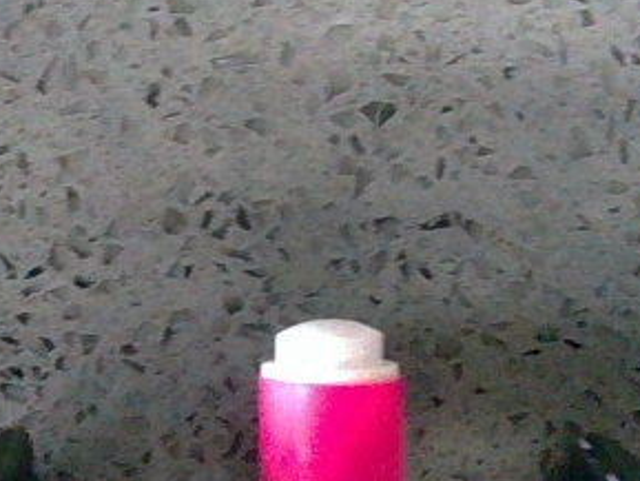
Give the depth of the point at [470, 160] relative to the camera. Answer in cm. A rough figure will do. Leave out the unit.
11
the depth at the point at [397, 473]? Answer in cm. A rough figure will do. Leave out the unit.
9
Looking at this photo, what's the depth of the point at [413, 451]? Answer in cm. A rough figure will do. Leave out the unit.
10
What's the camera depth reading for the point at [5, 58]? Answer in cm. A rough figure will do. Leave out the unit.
10
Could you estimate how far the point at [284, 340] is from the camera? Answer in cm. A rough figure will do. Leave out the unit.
10
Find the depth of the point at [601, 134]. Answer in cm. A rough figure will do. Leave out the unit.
11
